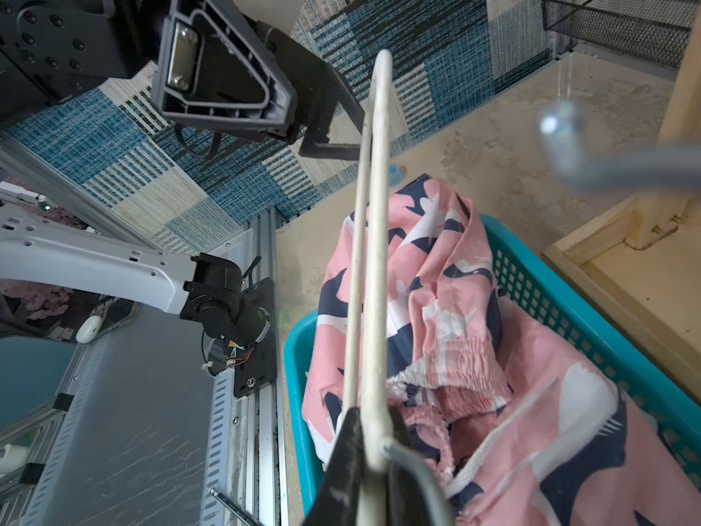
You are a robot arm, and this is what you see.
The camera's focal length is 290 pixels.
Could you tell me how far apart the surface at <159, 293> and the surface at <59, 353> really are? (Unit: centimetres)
121.1 cm.
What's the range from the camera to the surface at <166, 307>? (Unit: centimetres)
40.2 cm.
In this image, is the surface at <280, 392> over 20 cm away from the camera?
Yes.
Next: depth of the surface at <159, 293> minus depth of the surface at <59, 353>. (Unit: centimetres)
-80.9 cm.
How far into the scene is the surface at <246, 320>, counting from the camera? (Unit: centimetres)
47.4 cm.
